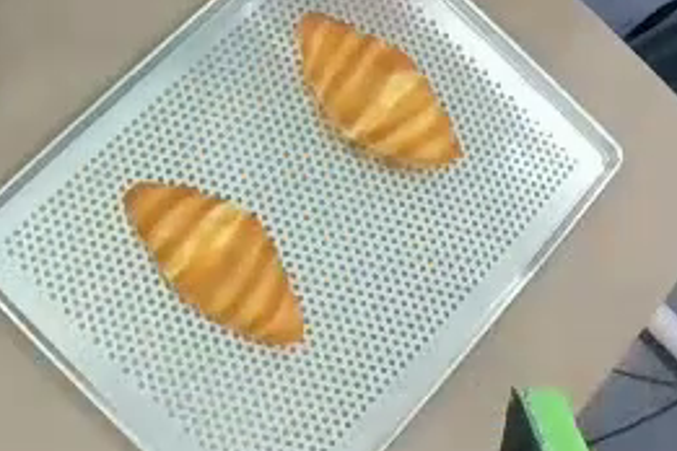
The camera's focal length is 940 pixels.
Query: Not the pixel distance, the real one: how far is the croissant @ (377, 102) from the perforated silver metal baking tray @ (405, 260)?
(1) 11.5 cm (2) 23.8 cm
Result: 1
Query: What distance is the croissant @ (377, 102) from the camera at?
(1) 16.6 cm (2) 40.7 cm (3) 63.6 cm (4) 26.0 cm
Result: 3
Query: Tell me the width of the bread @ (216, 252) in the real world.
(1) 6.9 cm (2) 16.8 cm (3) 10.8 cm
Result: 1
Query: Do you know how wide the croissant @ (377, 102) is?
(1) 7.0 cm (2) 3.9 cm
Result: 1
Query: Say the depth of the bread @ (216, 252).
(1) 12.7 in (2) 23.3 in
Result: 2
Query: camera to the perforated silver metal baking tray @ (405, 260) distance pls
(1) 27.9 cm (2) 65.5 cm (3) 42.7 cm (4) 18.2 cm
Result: 2
